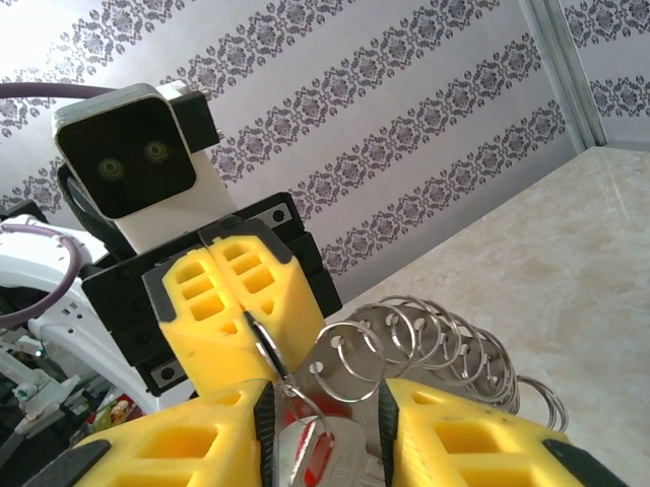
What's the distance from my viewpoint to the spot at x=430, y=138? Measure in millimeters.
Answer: Approximately 745mm.
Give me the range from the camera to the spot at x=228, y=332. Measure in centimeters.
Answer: The depth is 12.2cm.
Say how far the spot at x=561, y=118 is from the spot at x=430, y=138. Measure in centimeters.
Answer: Approximately 26.2cm.
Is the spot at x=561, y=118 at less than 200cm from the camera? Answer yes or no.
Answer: Yes
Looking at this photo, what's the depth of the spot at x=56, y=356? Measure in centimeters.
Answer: The camera is 124.8cm from the spot at x=56, y=356.
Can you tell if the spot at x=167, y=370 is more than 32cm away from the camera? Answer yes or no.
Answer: No
